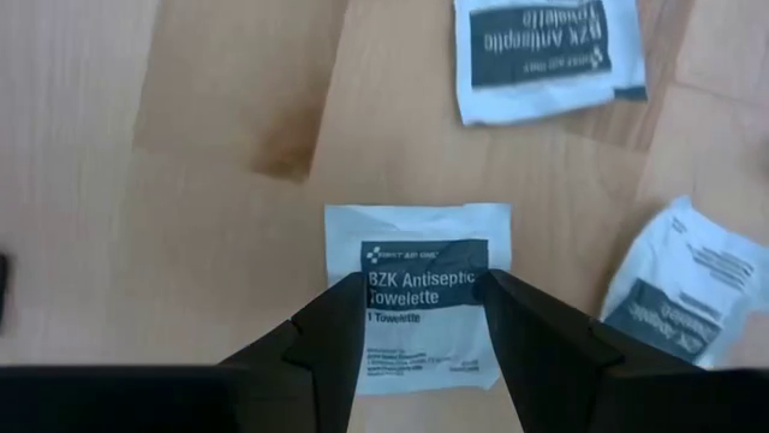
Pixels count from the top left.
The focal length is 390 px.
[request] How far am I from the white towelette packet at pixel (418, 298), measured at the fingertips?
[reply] 4 millimetres
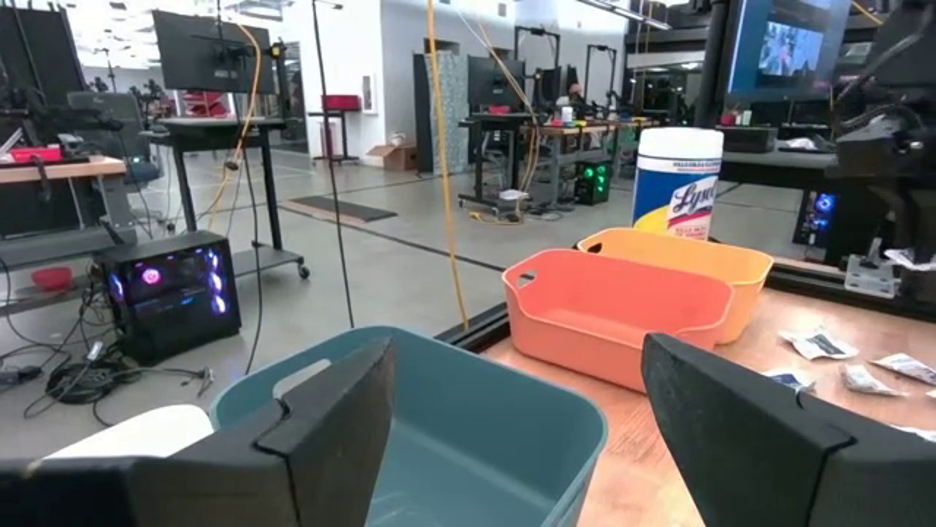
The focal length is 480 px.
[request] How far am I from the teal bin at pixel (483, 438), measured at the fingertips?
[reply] 237 millimetres
